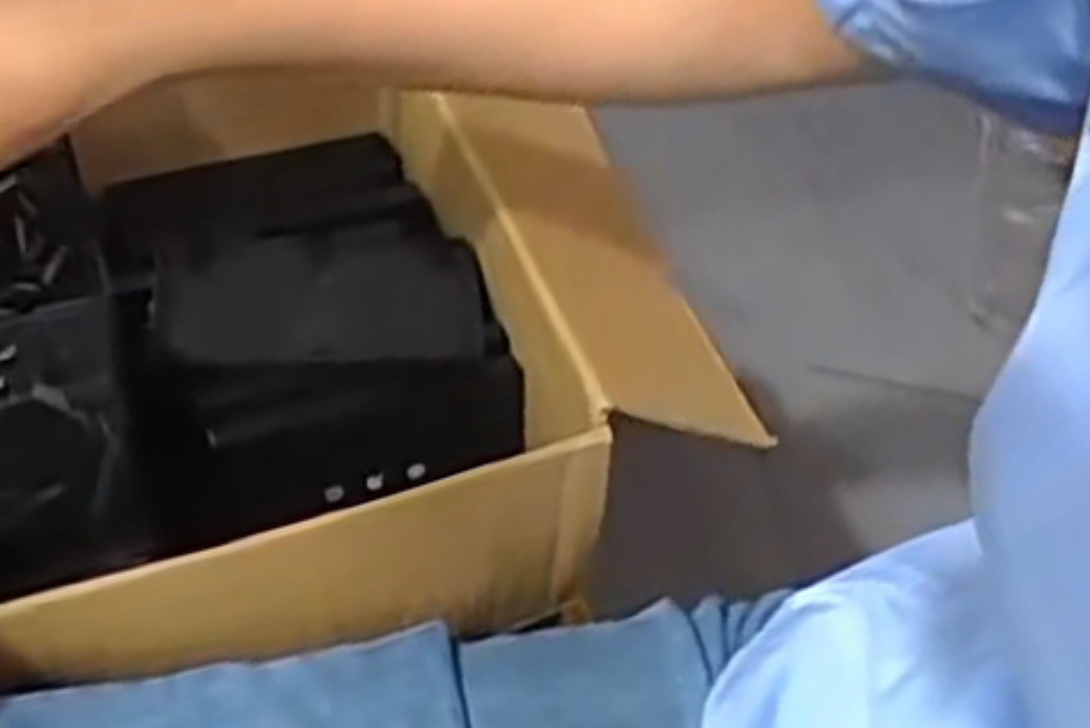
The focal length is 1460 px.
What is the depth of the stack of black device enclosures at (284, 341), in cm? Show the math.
Edges: (130, 421), (507, 335)
Physical size ≈ 17.0 cm
Size in the image = √((507 − 130)² + (421 − 335)²) = 387 px
Depth = focal length × physical size / size in the image = 1460 × 17.0 / 387 = 64.1 cm
